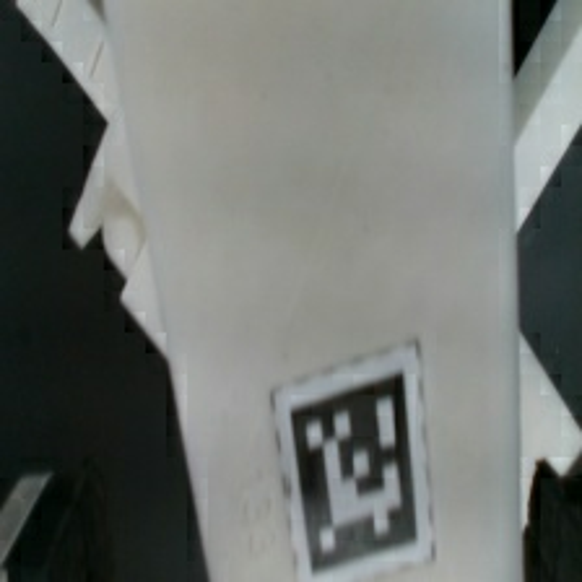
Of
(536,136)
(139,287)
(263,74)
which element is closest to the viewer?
(263,74)

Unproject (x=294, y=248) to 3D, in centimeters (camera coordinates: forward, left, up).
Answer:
(6.7, 0.0, 0.4)

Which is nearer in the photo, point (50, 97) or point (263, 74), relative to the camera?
point (263, 74)

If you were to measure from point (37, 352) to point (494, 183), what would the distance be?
26.4 cm

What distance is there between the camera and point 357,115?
63 millimetres

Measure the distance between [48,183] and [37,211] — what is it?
1.2 centimetres

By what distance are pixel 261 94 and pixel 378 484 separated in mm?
44

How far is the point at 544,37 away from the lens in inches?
8.37

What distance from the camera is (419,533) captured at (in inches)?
3.03

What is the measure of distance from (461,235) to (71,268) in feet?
0.760

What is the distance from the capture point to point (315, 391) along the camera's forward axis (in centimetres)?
7.2

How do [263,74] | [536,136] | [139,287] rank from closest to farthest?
1. [263,74]
2. [139,287]
3. [536,136]

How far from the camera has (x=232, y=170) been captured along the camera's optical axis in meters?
0.062

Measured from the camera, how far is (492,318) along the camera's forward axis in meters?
0.069

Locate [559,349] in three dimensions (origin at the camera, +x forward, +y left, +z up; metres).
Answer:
(0.254, -0.163, -0.022)

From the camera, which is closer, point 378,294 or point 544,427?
point 378,294

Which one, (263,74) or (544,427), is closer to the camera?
(263,74)

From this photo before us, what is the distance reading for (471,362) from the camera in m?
0.070

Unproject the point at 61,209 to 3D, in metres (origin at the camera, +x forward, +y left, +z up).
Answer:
(0.230, 0.131, 0.024)

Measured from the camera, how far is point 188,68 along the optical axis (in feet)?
0.172

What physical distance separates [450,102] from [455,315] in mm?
20

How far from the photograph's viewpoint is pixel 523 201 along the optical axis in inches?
8.09

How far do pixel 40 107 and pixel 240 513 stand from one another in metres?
0.206
